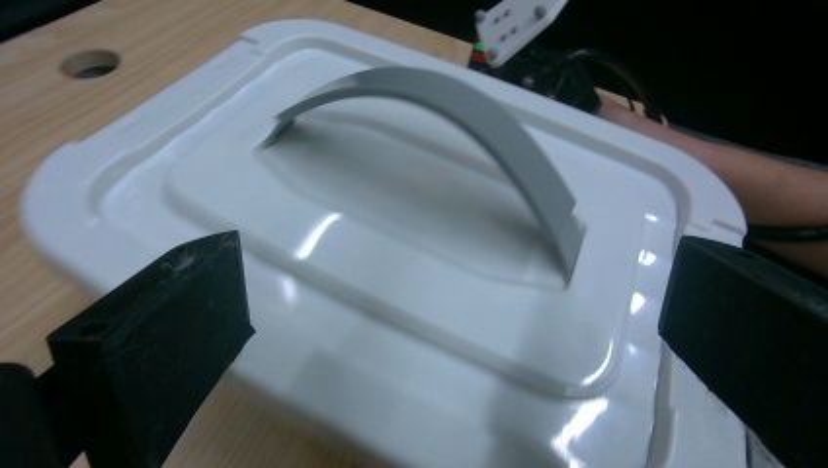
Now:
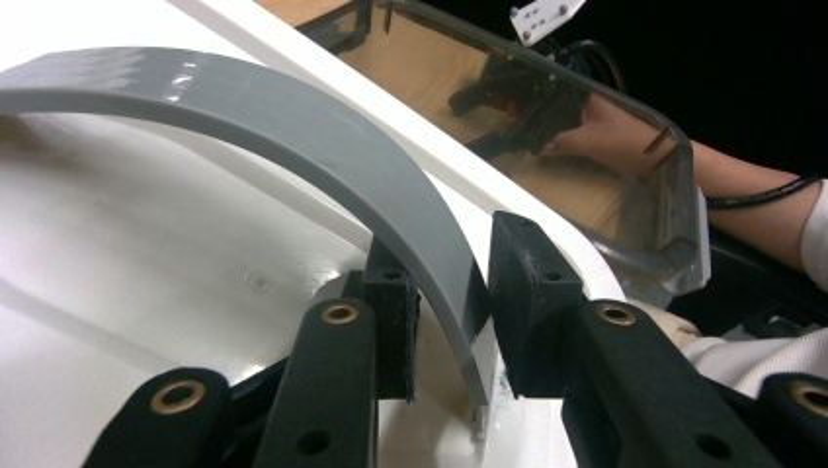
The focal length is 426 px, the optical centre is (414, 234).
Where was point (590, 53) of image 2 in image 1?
[594, 64]
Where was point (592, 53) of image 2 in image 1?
[597, 64]
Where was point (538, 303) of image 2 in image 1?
moved
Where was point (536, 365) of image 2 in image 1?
moved
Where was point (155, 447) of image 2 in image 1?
on the gripper
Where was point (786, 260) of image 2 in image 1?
out of view
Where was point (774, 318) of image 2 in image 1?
out of view
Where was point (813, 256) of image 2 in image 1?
out of view
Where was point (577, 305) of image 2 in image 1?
on the gripper
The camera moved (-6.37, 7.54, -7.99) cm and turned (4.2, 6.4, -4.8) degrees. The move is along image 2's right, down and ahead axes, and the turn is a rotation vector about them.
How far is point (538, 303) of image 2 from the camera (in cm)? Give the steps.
In image 1: it moved, so can't triangulate
Depth by eye ≈ 7.5 cm
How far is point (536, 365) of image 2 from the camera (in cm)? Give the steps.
In image 1: it moved, so can't triangulate
Depth by eye ≈ 8.0 cm
